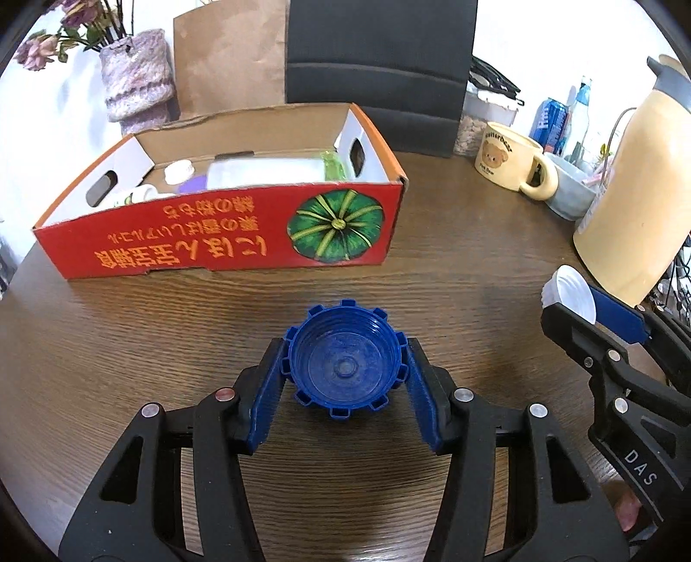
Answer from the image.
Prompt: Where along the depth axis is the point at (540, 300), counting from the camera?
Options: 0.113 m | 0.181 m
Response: 0.181 m

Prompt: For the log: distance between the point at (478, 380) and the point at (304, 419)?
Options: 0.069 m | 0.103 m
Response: 0.103 m

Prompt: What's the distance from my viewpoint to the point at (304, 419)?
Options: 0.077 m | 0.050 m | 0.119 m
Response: 0.119 m

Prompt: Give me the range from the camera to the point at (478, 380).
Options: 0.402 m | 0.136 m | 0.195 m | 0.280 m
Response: 0.136 m

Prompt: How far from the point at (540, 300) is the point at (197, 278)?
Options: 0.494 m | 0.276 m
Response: 0.276 m

